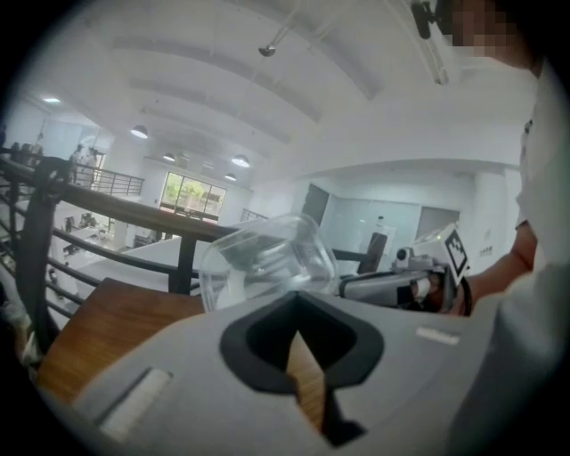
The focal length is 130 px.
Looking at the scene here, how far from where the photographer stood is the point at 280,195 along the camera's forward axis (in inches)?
162.76

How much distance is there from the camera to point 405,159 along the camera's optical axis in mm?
1156

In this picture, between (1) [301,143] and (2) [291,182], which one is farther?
(2) [291,182]

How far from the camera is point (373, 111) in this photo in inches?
61.83

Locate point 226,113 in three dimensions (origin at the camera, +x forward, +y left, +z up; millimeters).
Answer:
(2916, 1837, 3155)

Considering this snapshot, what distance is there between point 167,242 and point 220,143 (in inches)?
187.51

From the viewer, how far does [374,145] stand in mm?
1525

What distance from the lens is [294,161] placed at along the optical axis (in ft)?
10.93

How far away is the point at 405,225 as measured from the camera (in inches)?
101.09

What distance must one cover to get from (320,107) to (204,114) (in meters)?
3.47

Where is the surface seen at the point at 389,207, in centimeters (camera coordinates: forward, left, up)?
(297.0, -248.0, 44.3)

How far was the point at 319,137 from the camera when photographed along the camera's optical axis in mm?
2673

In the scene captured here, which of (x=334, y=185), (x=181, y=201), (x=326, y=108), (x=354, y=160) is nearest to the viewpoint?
(x=354, y=160)

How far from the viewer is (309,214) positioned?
390.8 cm

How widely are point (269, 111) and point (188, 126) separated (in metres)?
3.06

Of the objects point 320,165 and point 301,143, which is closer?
point 320,165

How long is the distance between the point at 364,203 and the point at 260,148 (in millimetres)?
4124

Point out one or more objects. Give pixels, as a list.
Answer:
- see-through tub [264,263]
